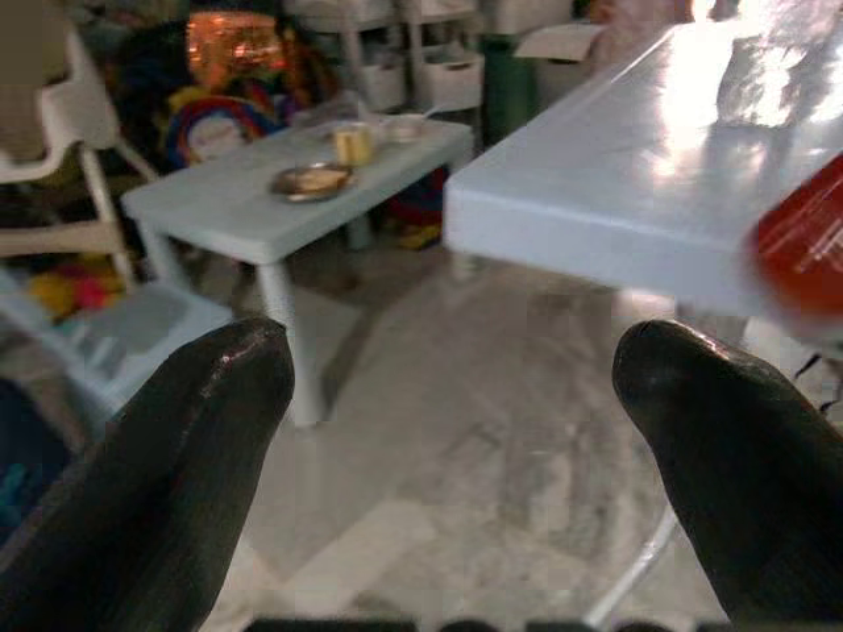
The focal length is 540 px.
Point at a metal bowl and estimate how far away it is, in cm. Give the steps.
Pixel: (314, 183)
Edge pixels: (271, 187), (354, 178)
Size in pixels = sqrt((354 - 271)^2 + (187 - 178)^2) = 83 px
Real size ≈ 16.4 cm
Depth = focal length * real size / size in pixels = 540 * 16.4 / 83 = 106.7 cm
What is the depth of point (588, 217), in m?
0.318
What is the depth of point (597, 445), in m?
1.092
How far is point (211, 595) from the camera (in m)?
0.072
